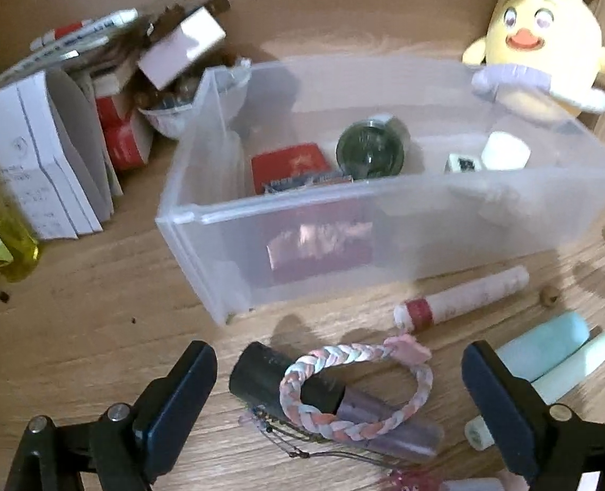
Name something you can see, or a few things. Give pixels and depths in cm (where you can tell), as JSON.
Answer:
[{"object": "black-capped purple tube", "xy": [330, 401], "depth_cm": 11.0}, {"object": "wood-grain desk", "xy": [75, 337], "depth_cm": 16.1}, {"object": "braided bracelet", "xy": [356, 390]}, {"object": "red packet", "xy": [289, 161], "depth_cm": 23.5}, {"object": "pink-and-white tube", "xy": [461, 297], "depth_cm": 14.7}, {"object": "clear plastic bin", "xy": [392, 241]}]

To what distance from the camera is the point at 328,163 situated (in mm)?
244

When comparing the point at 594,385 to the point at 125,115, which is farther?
the point at 125,115

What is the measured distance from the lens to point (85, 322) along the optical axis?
0.168 metres

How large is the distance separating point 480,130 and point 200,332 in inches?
11.82

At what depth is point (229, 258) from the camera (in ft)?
0.416

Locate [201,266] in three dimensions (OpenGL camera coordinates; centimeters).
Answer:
(-4.1, -0.8, -12.6)

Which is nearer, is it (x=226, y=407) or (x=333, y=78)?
(x=226, y=407)

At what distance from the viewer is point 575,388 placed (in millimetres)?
114

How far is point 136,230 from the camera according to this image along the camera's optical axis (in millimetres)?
216

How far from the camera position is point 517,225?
0.146 metres

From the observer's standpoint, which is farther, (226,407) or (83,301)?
(83,301)

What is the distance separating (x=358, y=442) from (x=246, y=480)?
54 millimetres

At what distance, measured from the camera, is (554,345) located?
122 mm

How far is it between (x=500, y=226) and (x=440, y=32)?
31.6cm

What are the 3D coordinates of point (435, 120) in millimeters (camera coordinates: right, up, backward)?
(117, 115, -261)

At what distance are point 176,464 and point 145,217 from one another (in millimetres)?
172

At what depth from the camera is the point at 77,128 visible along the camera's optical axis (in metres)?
0.175
